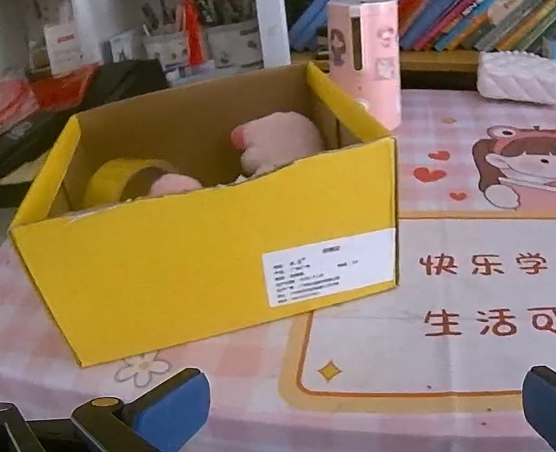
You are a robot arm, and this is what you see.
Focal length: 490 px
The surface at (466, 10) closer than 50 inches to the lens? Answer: yep
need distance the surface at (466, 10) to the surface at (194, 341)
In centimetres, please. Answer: 66.7 centimetres
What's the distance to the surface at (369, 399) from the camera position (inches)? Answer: 10.4 inches
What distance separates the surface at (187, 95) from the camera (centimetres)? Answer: 44.6 centimetres
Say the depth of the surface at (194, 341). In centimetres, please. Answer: 32.5 centimetres
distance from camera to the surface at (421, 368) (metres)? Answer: 0.275 metres
